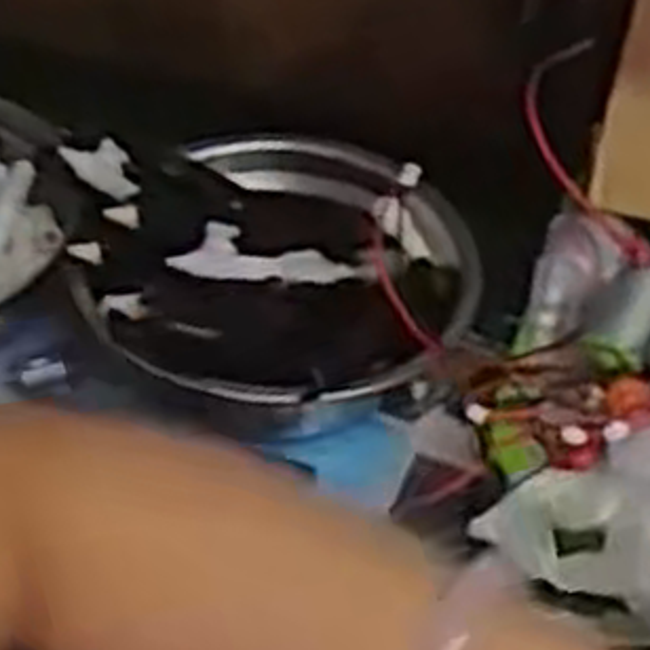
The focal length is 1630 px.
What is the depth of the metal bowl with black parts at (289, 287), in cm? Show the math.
Opposite edges: (71, 274), (483, 279)
Actual span ≈ 16.3 cm
Span in pixels = √((483 - 71)² + (279 - 274)²) = 412 px
Depth = focal length · actual span / span in pixels = 1630 · 16.3 / 412 = 64.5 cm
